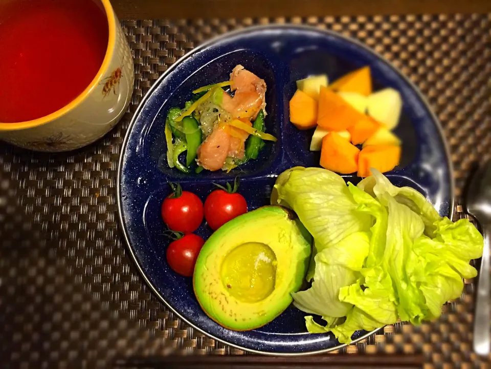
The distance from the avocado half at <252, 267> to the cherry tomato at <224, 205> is 47 mm.
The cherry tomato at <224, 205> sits 390 mm from the camera.
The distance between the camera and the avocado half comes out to 378 mm.
